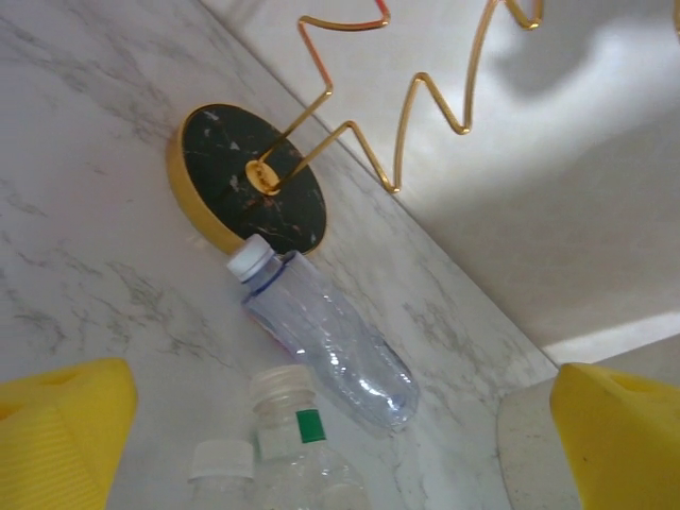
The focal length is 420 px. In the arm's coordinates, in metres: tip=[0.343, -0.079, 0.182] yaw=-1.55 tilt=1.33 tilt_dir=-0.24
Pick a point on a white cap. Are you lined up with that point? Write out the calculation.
White cap: at (249, 259)
Going straight down, the gripper lands at: (72, 485)
Gap right in the image ≈ 0.044 m
Gap up in the image ≈ 0.138 m
Image right, in the arm's axes = (cos(yaw), sin(yaw)) = (cos(-1.55), sin(-1.55)) = (0.021, -1.000)
Image up, in the arm's axes = (-sin(yaw), cos(yaw)) = (1.000, 0.021)
Move = gap right · image right + gap up · image up = 0.044 · (0.021, -1.000) + 0.138 · (1.000, 0.021) = (0.139, -0.041) m
New position = tip + move = (0.343, -0.079) + (0.139, -0.041) = (0.482, -0.120) m
Length of the move = √(0.139² + (-0.041)²) = 0.145 m
Lined up (within 0.02 m)? 0.145 ≥ 0.02, so no
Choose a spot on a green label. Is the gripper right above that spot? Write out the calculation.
Green label: at (310, 424)
Going straight down, the gripper lands at: (72, 485)
Gap right in the image ≈ 0.104 m
Gap up in the image ≈ 0.044 m
Image right, in the arm's axes = (cos(yaw), sin(yaw)) = (cos(-1.55), sin(-1.55)) = (0.021, -1.000)
Image up, in the arm's axes = (-sin(yaw), cos(yaw)) = (1.000, 0.021)
Move = gap right · image right + gap up · image up = 0.104 · (0.021, -1.000) + 0.044 · (1.000, 0.021) = (0.046, -0.103) m
New position = tip + move = (0.343, -0.079) + (0.046, -0.103) = (0.389, -0.182) m
Length of the move = √(0.046² + (-0.103)²) = 0.113 m
Lined up (within 0.02 m)? 0.113 ≥ 0.02, so no
